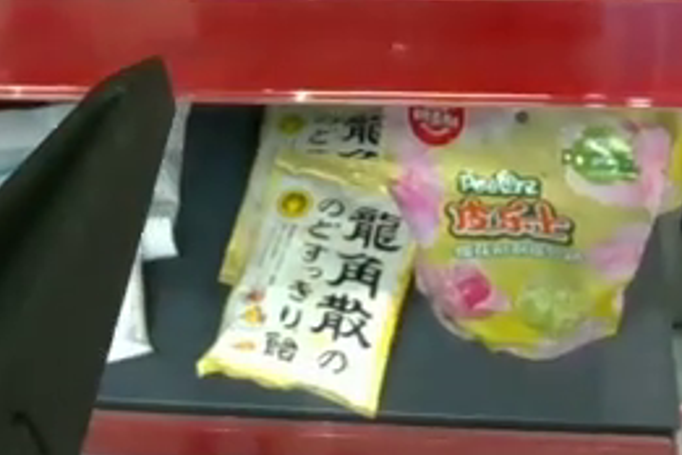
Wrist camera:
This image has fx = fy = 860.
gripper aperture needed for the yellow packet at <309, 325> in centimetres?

Roughly 11.6 cm

